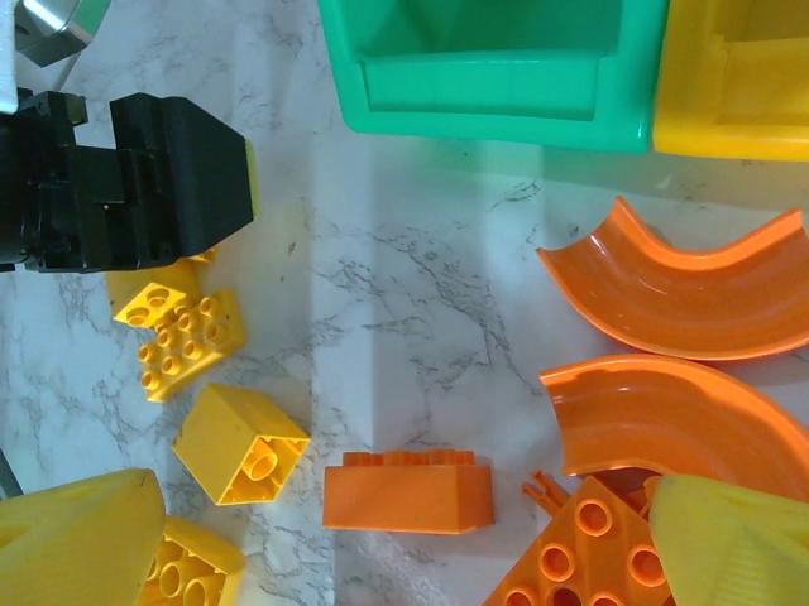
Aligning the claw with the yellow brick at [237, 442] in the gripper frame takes 6.5 cm left and 5.3 cm down.
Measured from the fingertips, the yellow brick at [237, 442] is 11.5 cm away.
